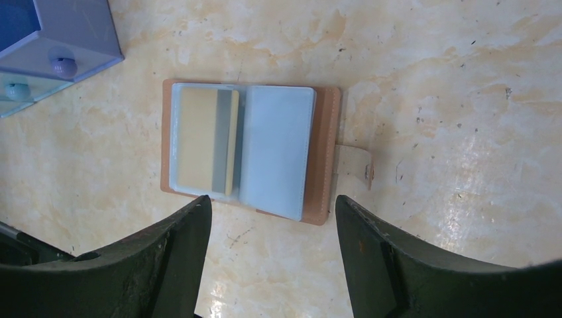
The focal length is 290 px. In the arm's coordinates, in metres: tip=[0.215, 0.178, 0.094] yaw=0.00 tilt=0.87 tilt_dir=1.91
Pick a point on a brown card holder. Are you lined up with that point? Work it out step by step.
Brown card holder: at (329, 95)
Where the gripper would land if lowered vertically: (307, 184)
Error right in the picture: about 0.012 m
Error up in the picture: about 0.064 m
Picture right, in the arm's axes = (cos(yaw), sin(yaw)) = (cos(0.00), sin(0.00)) = (1.000, 0.000)
Picture up, in the arm's axes = (-sin(yaw), cos(yaw)) = (0.000, 1.000)
Move = error right * picture right + error up * picture up = 0.012 * (1.000, 0.000) + 0.064 * (0.000, 1.000) = (0.012, 0.064) m
New position = tip + move = (0.215, 0.178) + (0.012, 0.064) = (0.227, 0.242) m
Distance to move = sqrt(0.012^2 + 0.064^2) = 0.065 m
Lined up (within 0.02 m)? 0.065 >= 0.02, so no
